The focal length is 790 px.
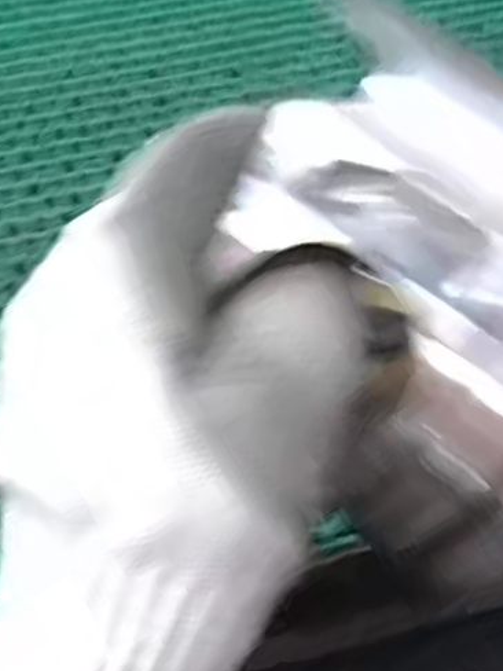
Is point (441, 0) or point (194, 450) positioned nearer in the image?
point (194, 450)

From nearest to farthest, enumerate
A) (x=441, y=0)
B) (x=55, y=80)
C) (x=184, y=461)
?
(x=184, y=461)
(x=55, y=80)
(x=441, y=0)

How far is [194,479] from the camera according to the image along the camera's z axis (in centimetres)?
13.6

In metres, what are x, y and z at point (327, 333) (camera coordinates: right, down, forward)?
(0.014, -0.001, 0.148)

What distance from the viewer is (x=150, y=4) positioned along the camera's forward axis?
0.431m

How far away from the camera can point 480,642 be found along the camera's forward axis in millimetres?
461

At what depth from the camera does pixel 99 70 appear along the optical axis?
401 mm

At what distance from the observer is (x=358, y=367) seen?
150mm

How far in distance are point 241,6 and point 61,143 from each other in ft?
0.456

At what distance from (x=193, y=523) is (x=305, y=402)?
0.094 feet

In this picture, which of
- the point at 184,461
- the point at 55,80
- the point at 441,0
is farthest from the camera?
the point at 441,0

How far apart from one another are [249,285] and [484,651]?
0.376 m

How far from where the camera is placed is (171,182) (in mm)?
156

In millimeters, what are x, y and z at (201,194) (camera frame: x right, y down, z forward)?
(-10, -29, 158)

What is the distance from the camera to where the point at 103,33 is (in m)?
0.415

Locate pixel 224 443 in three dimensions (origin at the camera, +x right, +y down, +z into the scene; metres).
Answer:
(-0.005, 0.018, 0.137)

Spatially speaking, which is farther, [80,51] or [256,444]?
[80,51]

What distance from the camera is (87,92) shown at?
39.4cm

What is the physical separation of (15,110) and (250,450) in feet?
0.995

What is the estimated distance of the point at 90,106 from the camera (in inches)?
15.32

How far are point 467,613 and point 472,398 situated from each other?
1.096ft

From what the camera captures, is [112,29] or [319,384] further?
[112,29]
